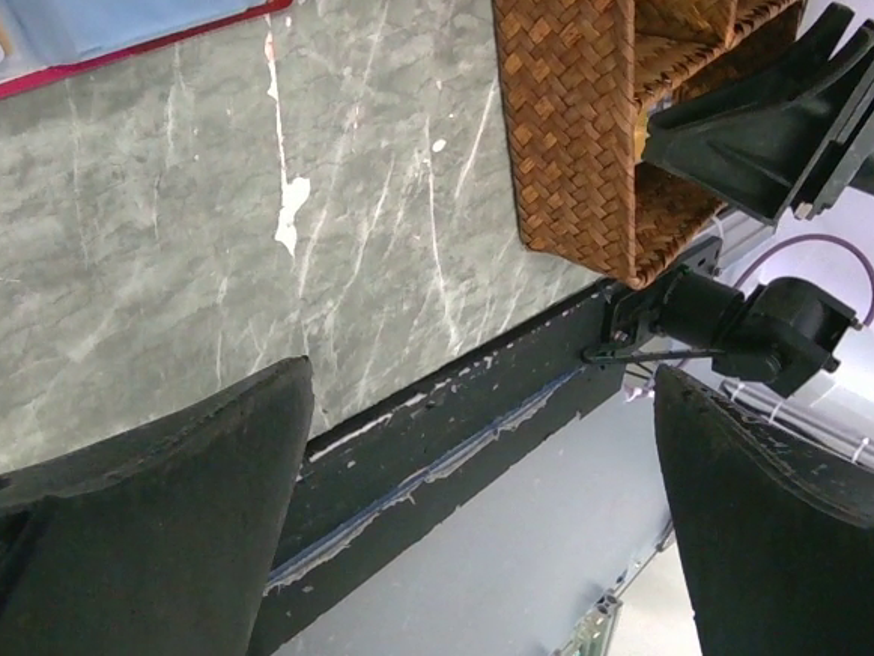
Is the card holder at pixel [41, 5] less than 10 centimeters from where the fingers end? (Y/N)

N

